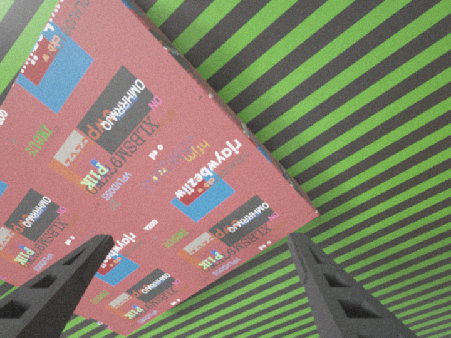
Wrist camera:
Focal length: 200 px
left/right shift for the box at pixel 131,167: Left by 3.6 cm
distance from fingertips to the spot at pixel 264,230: 4.9 cm
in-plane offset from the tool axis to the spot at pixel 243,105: Right by 2.0 cm; up by 4.3 cm
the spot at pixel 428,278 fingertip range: 22.3 cm
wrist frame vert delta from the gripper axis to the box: Up by 1.8 cm
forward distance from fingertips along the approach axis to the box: 2.9 cm
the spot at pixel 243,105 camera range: 11.2 cm
